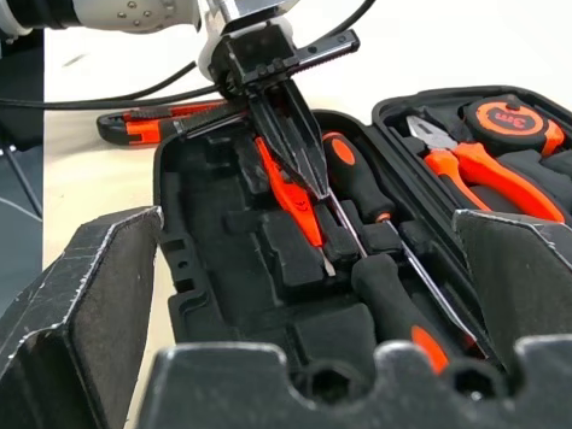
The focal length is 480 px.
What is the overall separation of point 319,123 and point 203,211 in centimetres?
10.9

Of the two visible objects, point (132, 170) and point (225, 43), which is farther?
point (132, 170)

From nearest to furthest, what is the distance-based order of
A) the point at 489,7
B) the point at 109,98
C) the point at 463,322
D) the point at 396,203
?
1. the point at 463,322
2. the point at 396,203
3. the point at 109,98
4. the point at 489,7

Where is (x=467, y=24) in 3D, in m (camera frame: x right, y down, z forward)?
(0.224, -0.235, 0.585)

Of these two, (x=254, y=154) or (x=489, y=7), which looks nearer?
(x=254, y=154)

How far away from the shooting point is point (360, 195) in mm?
278

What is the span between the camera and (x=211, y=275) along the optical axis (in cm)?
24.3

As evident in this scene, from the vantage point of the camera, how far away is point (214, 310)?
0.700ft

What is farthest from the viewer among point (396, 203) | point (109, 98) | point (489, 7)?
point (489, 7)

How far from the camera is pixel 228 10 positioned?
239 mm

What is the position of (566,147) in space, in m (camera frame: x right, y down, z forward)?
(0.196, -0.047, 0.334)

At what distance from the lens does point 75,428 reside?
63 mm

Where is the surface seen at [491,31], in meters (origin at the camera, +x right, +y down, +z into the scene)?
(0.246, -0.220, 0.569)

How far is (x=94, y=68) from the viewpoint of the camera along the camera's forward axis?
457 mm

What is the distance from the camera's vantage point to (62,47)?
0.49m

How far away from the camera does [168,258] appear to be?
9.21 inches

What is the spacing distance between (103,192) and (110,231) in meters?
0.25

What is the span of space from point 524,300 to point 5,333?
7.6cm

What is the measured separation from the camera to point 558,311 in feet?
0.23

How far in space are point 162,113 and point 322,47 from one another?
140 millimetres

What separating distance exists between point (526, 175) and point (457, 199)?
2.30 inches

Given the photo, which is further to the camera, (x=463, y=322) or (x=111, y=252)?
(x=463, y=322)
